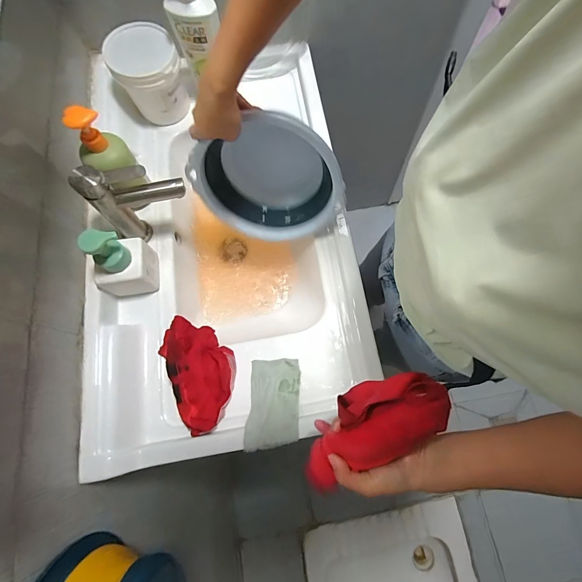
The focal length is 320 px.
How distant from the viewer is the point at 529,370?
0.208m

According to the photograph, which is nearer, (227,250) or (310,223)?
(310,223)

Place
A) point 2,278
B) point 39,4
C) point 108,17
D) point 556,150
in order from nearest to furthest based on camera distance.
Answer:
point 556,150, point 2,278, point 39,4, point 108,17

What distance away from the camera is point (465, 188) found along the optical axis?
217 millimetres

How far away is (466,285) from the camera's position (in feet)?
0.734

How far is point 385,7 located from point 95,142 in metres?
0.652

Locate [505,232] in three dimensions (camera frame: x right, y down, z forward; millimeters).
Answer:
(142, -38, 202)

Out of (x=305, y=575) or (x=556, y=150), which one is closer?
(x=556, y=150)

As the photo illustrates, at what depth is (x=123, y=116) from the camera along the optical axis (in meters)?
0.657

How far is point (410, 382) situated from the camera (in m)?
0.310

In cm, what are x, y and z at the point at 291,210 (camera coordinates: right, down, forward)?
(0.4, -15.2, 60.9)

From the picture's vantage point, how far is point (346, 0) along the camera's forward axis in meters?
0.635

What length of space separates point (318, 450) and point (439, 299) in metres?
0.254

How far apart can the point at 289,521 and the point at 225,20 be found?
4.198ft

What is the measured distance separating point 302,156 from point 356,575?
4.704ft

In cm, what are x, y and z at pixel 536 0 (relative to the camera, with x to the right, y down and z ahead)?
(13.1, -15.4, 16.2)

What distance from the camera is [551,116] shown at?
0.547ft

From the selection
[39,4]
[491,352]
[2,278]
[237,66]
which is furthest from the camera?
[39,4]

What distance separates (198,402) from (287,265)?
342 mm

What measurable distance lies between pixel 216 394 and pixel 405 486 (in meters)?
0.302

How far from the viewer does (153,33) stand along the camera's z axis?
60.6cm

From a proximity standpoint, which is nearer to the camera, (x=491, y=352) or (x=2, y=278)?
(x=491, y=352)

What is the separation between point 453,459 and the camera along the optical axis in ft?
1.109
